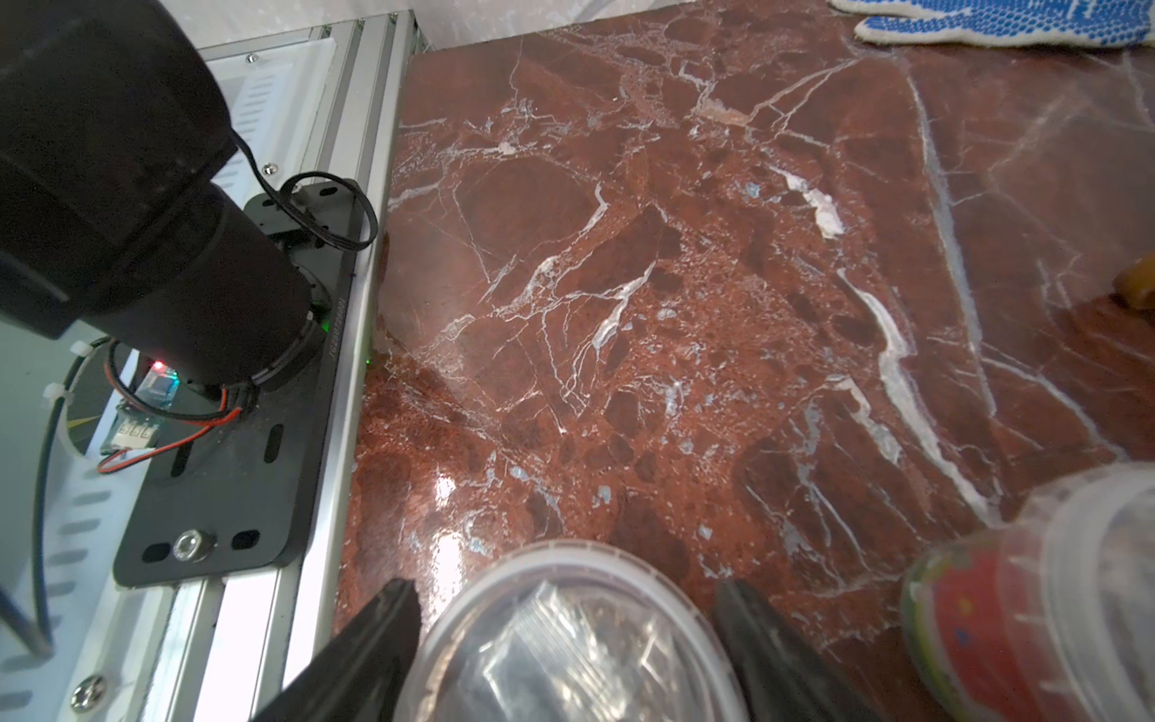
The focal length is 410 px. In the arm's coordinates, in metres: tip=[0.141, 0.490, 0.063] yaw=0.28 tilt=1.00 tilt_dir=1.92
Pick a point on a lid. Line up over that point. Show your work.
Lid: at (571, 635)
Going straight down, the gripper lands at: (566, 595)
Offset right in the picture ≈ 0.002 m
Offset up in the picture ≈ -0.008 m
Picture right, in the arm's axes = (cos(yaw), sin(yaw)) = (cos(0.28), sin(0.28)) = (0.961, 0.276)
Picture up, in the arm's axes = (-sin(yaw), cos(yaw)) = (-0.276, 0.961)
Move = offset right × picture right + offset up × picture up = 0.002 × (0.961, 0.276) + (-0.008) × (-0.276, 0.961) = (0.004, -0.007) m
Goal = tip + move = (0.141, 0.490) + (0.004, -0.007) = (0.145, 0.483) m
Distance to move = √(0.004² + (-0.007)²) = 0.008 m
Lined up before moving (within 0.02 m)? 0.008 < 0.02, so yes
